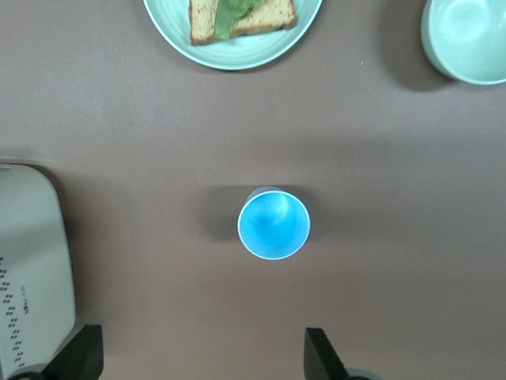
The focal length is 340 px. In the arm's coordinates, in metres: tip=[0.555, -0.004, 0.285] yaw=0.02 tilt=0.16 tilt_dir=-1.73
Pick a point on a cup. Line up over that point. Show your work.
Cup: at (274, 223)
Where the gripper would land: (223, 210)
Offset right in the picture ≈ 0.067 m
Offset up in the picture ≈ -0.019 m
Picture right, in the arm's axes = (cos(yaw), sin(yaw)) = (cos(0.02), sin(0.02)) = (1.000, 0.020)
Picture up, in the arm's axes = (-sin(yaw), cos(yaw)) = (-0.020, 1.000)
Move = offset right · picture right + offset up · picture up = 0.067 · (1.000, 0.020) + (-0.019) · (-0.020, 1.000) = (0.067, -0.018) m
Target = tip + move = (0.555, -0.004) + (0.067, -0.018) = (0.622, -0.022) m
Distance to move = √(0.067² + (-0.018)²) = 0.069 m
Lined up already (within 0.02 m)? 0.069 ≥ 0.02, so no
